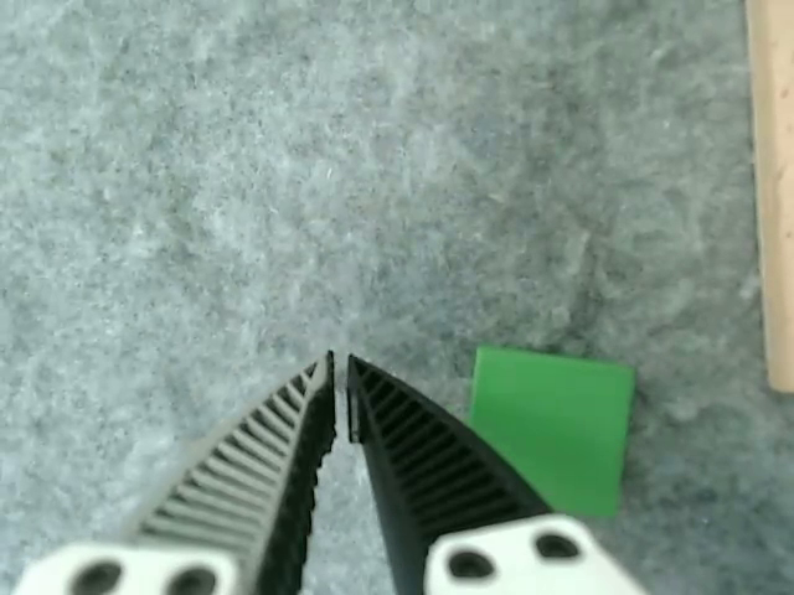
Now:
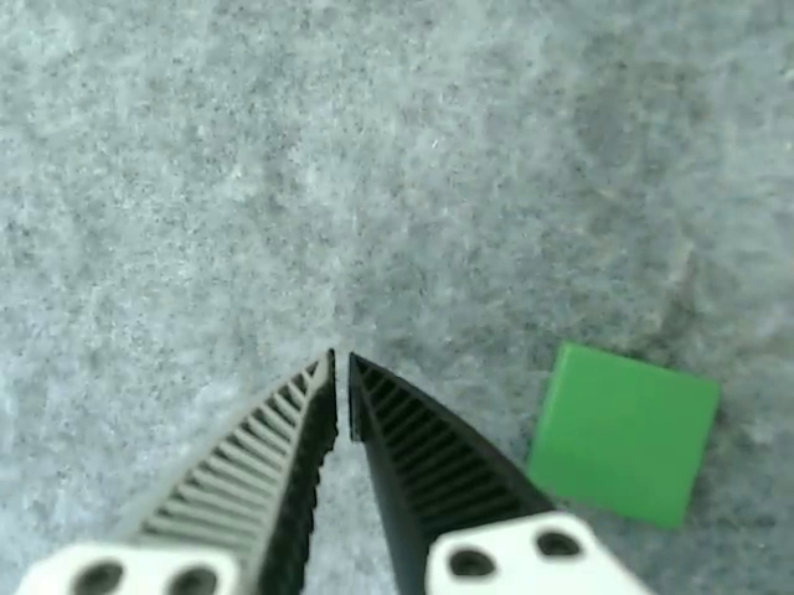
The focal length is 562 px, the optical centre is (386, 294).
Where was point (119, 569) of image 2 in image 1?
on the gripper
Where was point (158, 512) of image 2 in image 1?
on the gripper
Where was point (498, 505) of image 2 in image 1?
on the gripper
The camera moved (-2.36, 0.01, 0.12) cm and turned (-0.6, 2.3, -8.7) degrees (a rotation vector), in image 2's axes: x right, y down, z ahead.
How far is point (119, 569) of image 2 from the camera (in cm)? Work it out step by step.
Match in image 1: it moves with the camera, so can't triangulate
Estimated depth ≈ 7.1 cm
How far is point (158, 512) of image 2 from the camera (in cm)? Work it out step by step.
Match in image 1: it moves with the camera, so can't triangulate
Estimated depth ≈ 8.3 cm
